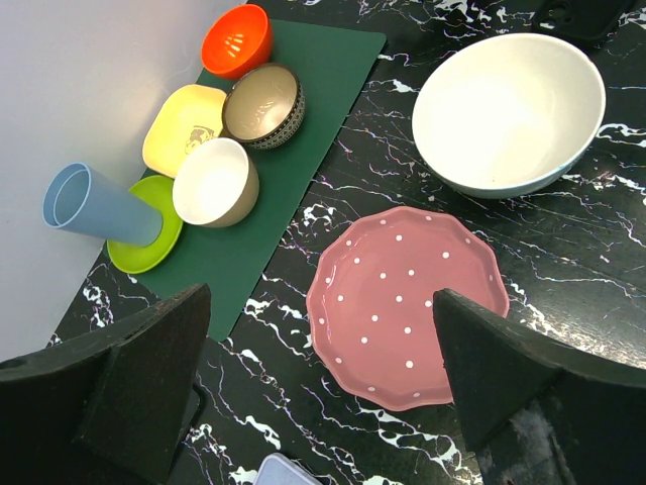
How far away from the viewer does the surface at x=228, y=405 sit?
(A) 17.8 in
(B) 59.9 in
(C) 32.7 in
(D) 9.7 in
(A)

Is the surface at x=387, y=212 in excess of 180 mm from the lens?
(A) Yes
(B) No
(A)

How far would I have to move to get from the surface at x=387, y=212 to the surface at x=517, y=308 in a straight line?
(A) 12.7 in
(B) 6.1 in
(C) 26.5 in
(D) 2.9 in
(B)

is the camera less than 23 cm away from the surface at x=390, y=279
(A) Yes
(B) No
(B)

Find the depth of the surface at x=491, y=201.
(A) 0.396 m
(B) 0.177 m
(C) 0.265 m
(A)

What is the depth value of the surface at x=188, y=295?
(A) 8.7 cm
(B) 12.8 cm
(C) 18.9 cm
(B)

